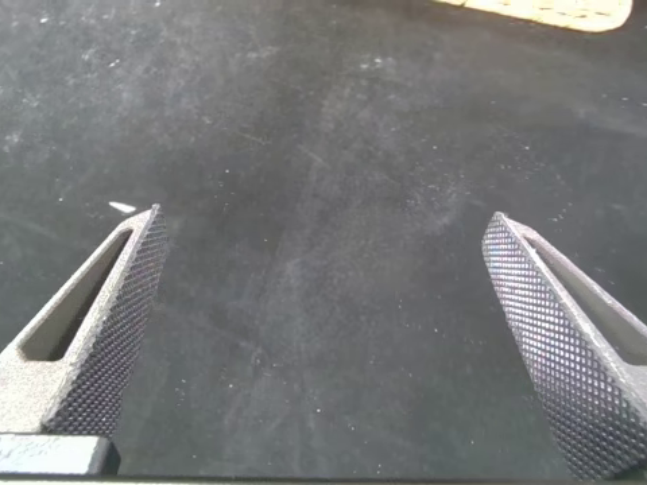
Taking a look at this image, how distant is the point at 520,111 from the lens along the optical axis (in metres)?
0.357

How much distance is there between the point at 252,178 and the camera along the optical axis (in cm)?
34.5

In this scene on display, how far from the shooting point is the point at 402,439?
0.281m

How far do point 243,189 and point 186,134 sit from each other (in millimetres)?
74

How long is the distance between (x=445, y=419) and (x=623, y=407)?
0.726 feet

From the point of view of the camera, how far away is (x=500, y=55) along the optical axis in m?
0.375

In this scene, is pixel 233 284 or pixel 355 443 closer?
pixel 355 443

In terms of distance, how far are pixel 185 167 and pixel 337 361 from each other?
19.4cm

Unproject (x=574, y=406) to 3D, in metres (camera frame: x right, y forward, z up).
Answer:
(0.052, 0.094, -0.034)

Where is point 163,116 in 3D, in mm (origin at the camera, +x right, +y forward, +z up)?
(-137, 368, 108)

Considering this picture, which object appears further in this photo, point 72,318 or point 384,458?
point 384,458

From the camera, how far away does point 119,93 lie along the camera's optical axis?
0.378 m

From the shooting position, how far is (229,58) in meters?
0.384

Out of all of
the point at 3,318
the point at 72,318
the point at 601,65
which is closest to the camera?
the point at 72,318

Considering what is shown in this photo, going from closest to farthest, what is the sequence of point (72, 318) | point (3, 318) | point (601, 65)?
1. point (72, 318)
2. point (3, 318)
3. point (601, 65)

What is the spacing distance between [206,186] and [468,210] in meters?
0.200

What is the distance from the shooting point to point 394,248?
1.057 ft

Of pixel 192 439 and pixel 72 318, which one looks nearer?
pixel 72 318

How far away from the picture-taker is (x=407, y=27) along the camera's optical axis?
0.389 m

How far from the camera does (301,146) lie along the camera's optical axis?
35.3cm

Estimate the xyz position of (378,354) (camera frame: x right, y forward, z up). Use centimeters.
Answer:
(3.6, 29.8, -7.6)

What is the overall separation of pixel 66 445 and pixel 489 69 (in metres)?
0.394

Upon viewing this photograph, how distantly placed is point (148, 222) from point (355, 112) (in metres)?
0.273
